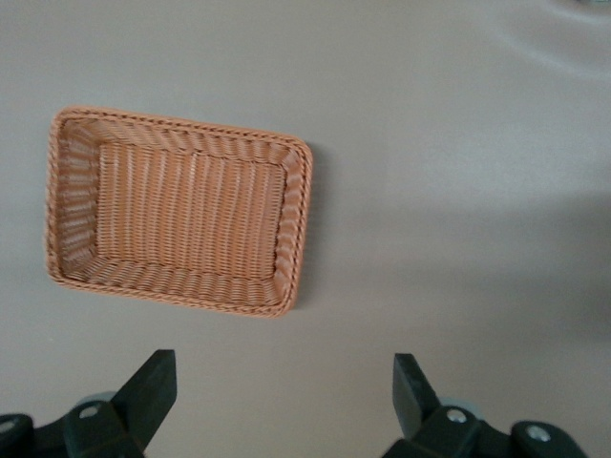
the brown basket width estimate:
24.5 centimetres
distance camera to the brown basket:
54.7 centimetres
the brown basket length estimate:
34.6 centimetres
